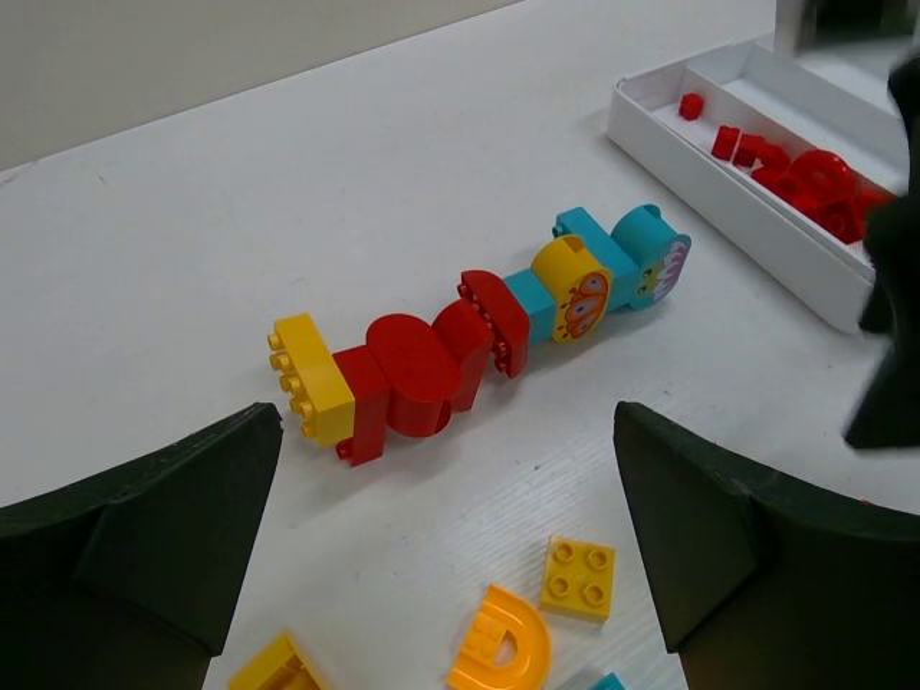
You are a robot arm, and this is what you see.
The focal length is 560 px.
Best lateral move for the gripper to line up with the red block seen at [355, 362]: left.
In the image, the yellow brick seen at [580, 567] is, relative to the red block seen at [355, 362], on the right.
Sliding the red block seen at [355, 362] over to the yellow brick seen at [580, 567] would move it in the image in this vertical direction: down.
